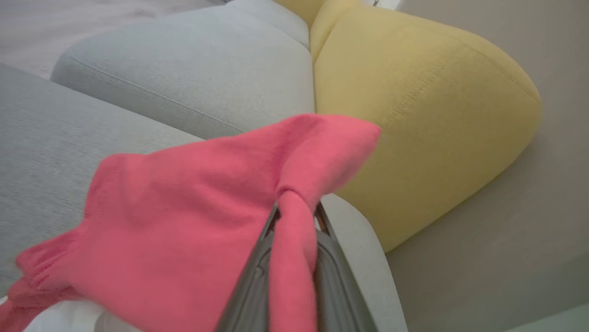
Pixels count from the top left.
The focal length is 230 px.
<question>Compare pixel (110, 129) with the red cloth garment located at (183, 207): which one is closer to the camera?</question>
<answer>the red cloth garment located at (183, 207)</answer>
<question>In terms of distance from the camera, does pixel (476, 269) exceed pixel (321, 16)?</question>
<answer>no</answer>
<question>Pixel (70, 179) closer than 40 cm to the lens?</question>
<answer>yes</answer>
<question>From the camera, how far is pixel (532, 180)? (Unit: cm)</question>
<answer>42.3 cm</answer>
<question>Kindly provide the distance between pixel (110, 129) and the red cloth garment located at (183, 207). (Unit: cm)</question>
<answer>23.8 cm</answer>
